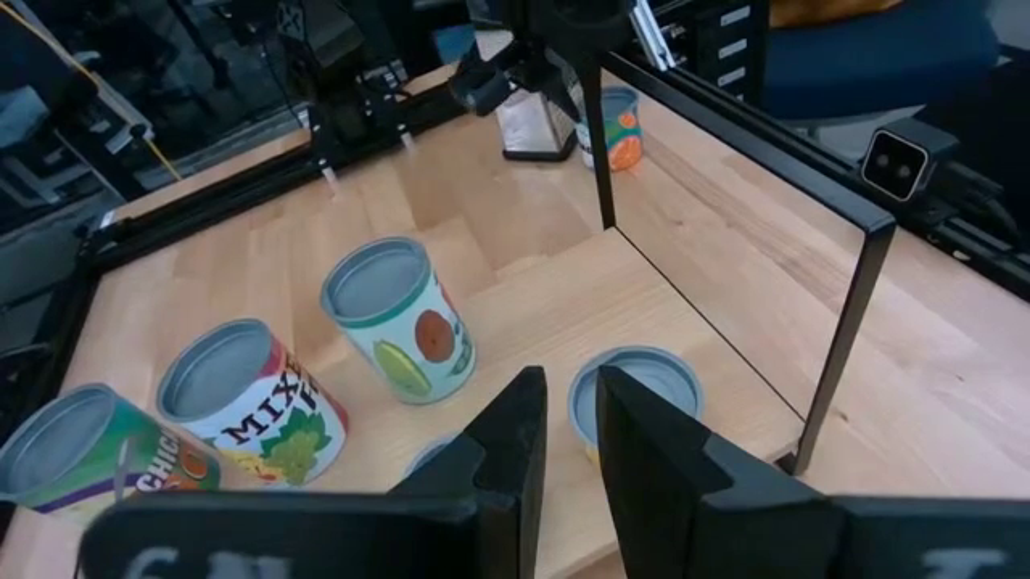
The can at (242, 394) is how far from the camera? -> The camera is 25.5 cm from the can at (242, 394).
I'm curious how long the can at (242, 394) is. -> around 10.2 cm
